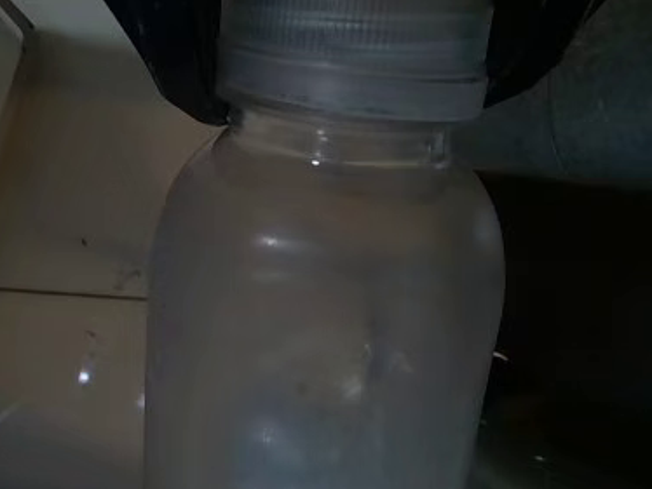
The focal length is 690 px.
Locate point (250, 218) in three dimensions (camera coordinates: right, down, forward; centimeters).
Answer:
(-1.0, -0.4, 9.2)

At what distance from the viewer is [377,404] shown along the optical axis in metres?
0.107

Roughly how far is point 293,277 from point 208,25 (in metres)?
0.035

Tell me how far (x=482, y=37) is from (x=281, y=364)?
0.053 metres

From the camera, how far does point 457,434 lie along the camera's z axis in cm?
11.5

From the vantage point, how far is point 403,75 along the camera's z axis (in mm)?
81

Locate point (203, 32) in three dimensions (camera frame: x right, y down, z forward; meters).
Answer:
(-0.014, -0.025, 0.080)

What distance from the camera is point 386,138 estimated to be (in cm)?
8.7

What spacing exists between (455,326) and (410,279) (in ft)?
0.042

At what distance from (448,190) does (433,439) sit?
0.041m

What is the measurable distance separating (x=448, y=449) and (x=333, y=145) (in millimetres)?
56

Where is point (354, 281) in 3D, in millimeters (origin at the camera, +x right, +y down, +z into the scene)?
(4, 5, 97)

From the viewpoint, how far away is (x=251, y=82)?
3.32 inches

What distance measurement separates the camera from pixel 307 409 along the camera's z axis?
0.348ft

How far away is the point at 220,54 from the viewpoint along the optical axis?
0.085 meters

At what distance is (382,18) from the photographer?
0.078 m

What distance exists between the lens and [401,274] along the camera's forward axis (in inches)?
3.85
